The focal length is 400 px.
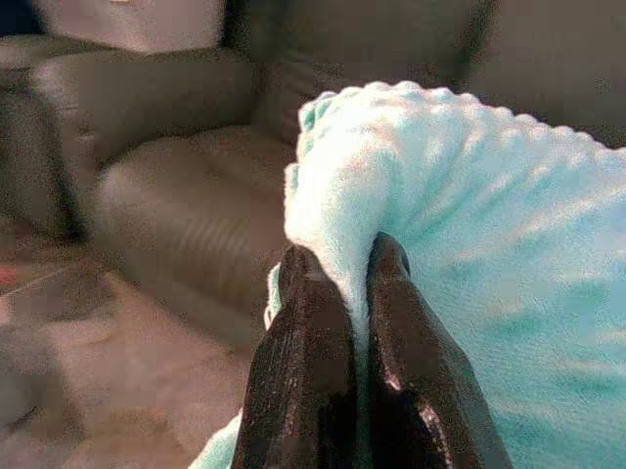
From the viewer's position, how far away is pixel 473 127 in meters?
0.138

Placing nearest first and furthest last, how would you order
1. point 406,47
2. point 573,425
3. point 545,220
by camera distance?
point 573,425
point 545,220
point 406,47

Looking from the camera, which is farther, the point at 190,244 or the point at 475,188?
the point at 190,244

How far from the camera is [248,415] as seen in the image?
6.1cm

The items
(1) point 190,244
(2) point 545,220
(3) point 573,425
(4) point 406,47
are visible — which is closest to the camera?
(3) point 573,425

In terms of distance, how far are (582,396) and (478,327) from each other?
2.7 cm

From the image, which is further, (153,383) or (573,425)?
(153,383)

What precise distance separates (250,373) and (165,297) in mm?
979

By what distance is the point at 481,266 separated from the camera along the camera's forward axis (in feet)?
0.376

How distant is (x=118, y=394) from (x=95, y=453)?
0.128 m

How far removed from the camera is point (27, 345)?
0.978 m

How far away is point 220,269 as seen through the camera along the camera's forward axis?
78.6 cm

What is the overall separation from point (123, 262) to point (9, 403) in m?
0.377

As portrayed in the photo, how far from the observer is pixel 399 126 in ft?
0.405

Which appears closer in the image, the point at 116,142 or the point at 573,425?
the point at 573,425

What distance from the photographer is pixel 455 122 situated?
13.4 centimetres

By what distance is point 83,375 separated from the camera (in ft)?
3.105

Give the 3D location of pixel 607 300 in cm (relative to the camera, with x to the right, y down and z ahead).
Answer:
(8.0, 1.8, 10.9)

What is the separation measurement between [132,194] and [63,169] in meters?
0.330

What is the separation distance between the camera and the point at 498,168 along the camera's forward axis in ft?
0.430

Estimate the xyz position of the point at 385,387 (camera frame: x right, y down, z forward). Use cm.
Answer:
(1.0, 2.3, 5.9)

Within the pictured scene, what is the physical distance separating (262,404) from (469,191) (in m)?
0.095

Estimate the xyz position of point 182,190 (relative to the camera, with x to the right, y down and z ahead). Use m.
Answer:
(-0.287, -0.094, 0.834)
